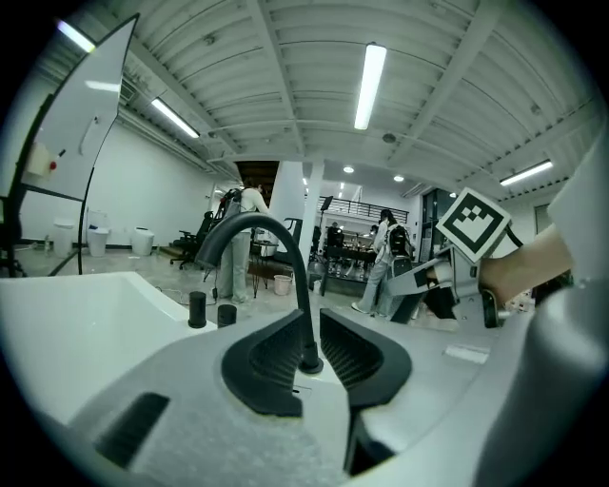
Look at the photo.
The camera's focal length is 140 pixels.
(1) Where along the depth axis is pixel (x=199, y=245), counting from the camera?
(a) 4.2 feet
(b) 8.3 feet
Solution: b
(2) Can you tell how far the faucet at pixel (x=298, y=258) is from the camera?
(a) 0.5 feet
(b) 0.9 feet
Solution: b
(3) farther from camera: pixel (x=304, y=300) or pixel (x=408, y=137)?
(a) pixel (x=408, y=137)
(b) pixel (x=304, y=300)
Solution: a
